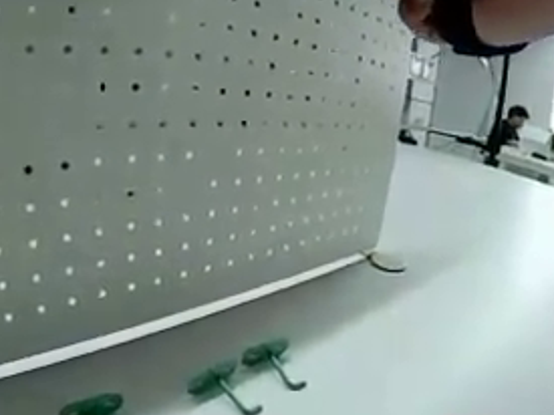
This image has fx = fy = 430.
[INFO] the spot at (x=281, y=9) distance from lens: 348 millimeters
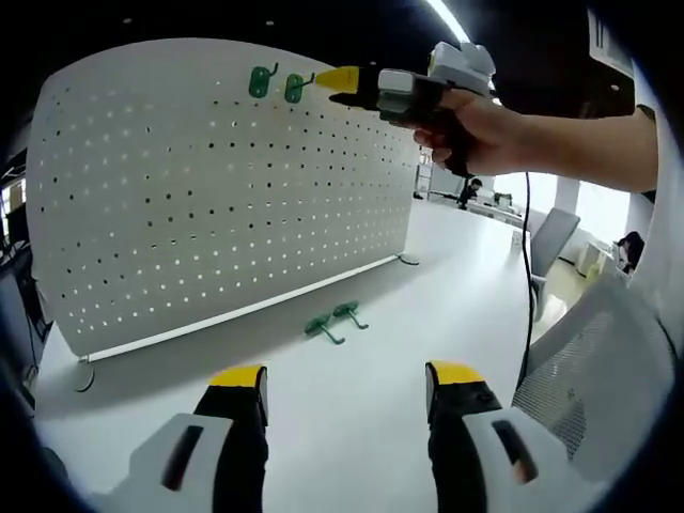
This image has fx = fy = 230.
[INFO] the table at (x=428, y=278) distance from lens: 471 millimeters
